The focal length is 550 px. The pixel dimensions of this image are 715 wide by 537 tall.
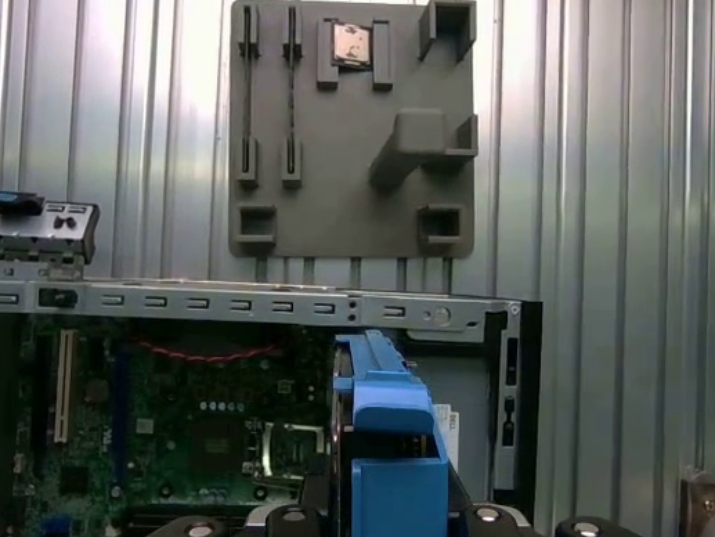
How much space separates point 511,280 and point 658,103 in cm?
21.5

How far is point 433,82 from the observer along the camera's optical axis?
1.541ft

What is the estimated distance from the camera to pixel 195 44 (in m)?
0.460

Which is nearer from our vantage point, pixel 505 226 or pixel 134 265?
pixel 134 265

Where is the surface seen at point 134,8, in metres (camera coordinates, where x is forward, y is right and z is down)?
(0.456, -0.189, -0.220)

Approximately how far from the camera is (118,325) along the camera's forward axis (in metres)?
0.430

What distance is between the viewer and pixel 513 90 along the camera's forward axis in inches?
19.12

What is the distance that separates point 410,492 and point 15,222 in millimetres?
303

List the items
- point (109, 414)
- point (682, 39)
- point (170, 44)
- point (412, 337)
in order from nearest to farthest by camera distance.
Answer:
point (412, 337) → point (109, 414) → point (170, 44) → point (682, 39)

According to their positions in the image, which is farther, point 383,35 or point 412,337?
point 383,35

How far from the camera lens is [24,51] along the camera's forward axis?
446 mm

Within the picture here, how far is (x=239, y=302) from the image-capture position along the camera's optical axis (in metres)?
0.287

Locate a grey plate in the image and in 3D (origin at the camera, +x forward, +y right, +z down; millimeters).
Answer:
(349, 132), at (461, -7, -115)

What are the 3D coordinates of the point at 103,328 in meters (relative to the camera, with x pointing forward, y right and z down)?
(0.429, -0.202, 0.048)

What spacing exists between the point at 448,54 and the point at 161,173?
266mm

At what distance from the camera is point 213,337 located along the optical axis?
0.438m

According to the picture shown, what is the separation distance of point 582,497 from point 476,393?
25.0 centimetres

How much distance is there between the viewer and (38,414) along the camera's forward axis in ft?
1.376
